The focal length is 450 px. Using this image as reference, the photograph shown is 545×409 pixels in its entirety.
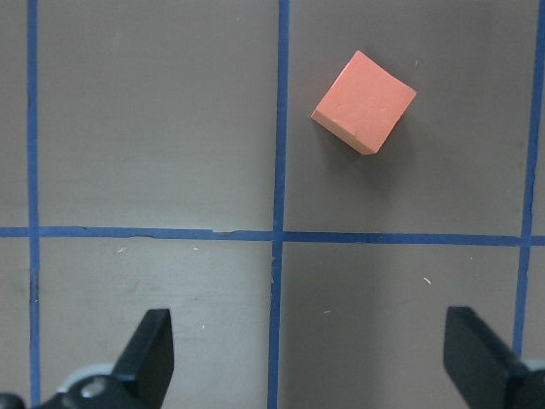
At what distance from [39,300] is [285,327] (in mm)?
247

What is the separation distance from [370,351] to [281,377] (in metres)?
0.09

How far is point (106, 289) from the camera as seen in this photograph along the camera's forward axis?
452 millimetres

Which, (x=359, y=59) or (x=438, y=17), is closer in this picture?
(x=359, y=59)

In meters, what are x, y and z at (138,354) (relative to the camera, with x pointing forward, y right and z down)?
(0.116, -0.034, 0.038)

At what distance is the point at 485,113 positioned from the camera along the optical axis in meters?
0.43

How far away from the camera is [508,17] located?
0.42 metres

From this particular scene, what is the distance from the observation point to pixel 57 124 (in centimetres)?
44.0

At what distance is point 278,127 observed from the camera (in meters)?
0.44

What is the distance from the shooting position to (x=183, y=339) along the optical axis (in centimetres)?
45.5

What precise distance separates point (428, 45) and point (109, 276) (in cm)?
38.1

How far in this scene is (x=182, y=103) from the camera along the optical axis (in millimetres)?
436

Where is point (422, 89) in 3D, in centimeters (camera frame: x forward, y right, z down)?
(43.2, 14.2, -10.9)

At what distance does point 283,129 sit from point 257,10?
0.372ft

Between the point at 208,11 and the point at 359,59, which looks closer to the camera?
the point at 359,59

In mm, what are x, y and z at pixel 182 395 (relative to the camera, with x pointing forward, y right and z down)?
(460, -92, 194)

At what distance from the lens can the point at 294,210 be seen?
1.453 feet

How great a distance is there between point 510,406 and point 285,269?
35.0 cm

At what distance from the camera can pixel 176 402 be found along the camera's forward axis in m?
0.46

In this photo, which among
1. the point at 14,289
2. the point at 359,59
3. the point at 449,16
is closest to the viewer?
the point at 359,59

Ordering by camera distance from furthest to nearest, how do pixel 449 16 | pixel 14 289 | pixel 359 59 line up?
pixel 14 289
pixel 449 16
pixel 359 59

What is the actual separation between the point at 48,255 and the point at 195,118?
20.1 centimetres

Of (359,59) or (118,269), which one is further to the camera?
(118,269)
